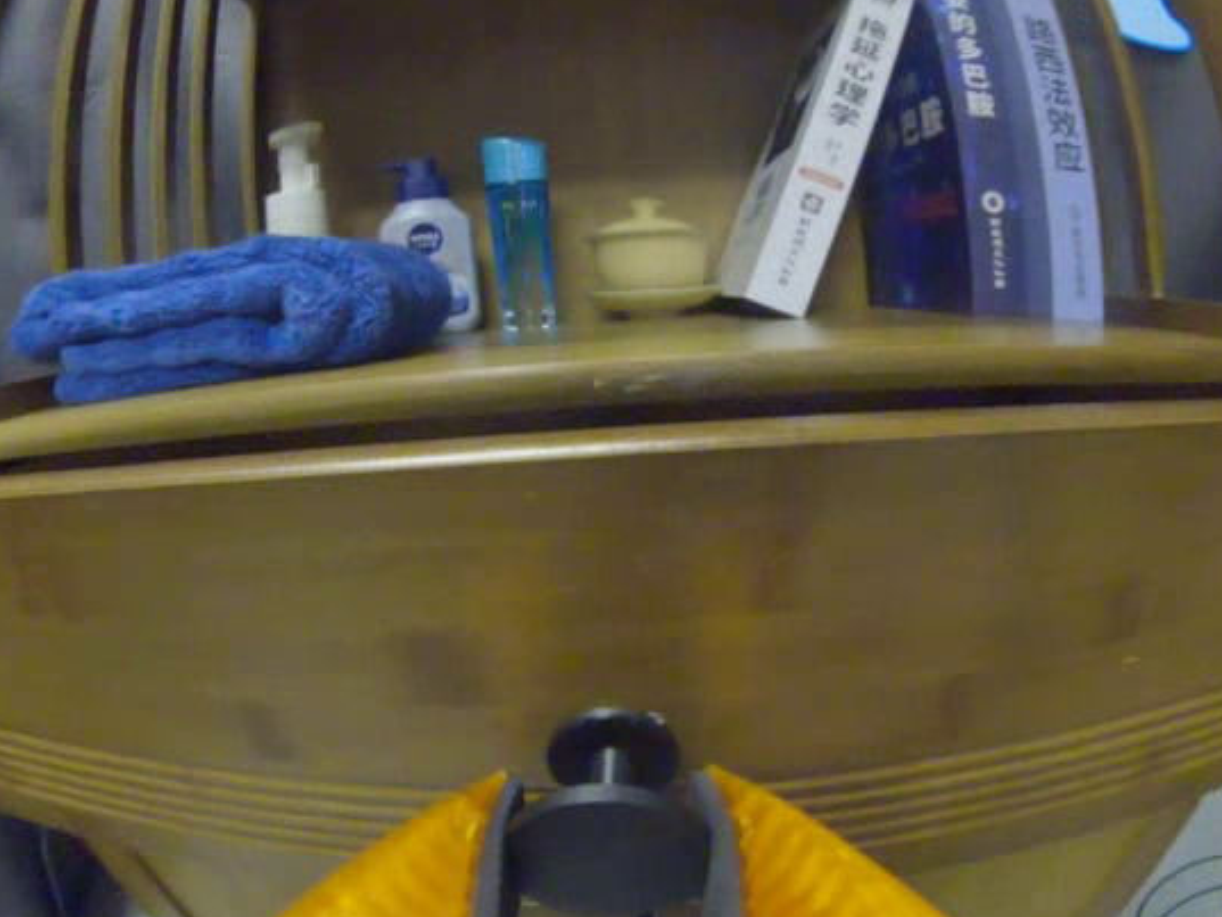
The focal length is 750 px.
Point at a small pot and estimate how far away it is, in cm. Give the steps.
Location: (649, 249)
Edge pixels: (592, 243), (704, 243)
Span in the image = 704 - 592 = 112 px
Real span ≈ 6.7 cm
Depth = focal length × real span / span in the image = 750 × 6.7 / 112 = 44.9 cm
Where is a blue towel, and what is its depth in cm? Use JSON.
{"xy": [265, 306], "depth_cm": 24.3}
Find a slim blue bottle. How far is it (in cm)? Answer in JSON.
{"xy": [517, 203], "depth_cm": 42.7}
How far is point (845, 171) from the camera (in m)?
0.338
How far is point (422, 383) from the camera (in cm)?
19.8
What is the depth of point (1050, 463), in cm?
13.2
